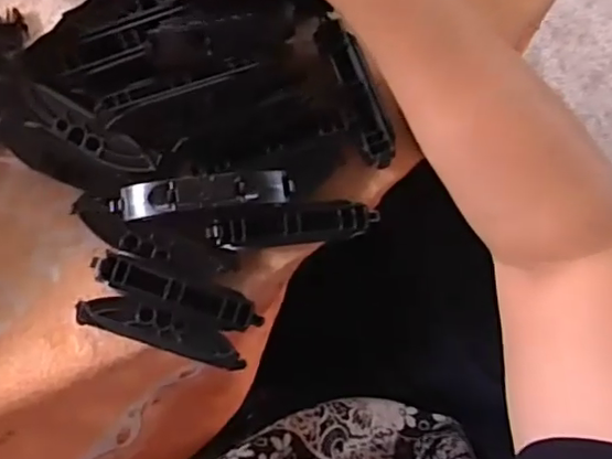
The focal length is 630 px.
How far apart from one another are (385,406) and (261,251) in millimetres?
194

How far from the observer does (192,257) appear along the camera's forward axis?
294 millimetres

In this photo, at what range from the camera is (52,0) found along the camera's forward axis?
31.0 centimetres

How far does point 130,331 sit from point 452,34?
0.201 m

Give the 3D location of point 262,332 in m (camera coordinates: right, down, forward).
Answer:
(-0.031, 0.075, 0.452)

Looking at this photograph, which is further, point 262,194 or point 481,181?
point 481,181

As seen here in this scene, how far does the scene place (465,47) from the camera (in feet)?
0.953

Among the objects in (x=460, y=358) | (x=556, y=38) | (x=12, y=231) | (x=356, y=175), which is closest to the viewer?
(x=12, y=231)

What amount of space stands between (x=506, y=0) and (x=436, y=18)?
73mm

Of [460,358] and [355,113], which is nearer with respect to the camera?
[355,113]

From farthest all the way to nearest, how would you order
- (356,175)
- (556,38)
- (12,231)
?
(556,38), (356,175), (12,231)

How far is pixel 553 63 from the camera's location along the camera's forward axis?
110.2 centimetres

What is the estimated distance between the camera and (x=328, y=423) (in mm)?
400

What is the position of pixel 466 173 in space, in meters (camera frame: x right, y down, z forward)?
(0.082, -0.028, 0.326)

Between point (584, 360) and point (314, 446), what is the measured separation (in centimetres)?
16.6

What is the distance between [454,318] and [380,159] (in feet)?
0.882

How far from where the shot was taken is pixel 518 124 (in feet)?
0.997

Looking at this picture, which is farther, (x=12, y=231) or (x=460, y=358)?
(x=460, y=358)

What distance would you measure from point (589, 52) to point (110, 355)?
1046 mm

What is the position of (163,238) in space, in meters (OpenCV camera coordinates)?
(-0.067, 0.004, 0.293)

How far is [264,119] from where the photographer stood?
11.84 inches

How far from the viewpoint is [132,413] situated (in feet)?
1.148

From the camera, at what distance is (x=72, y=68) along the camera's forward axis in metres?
0.270
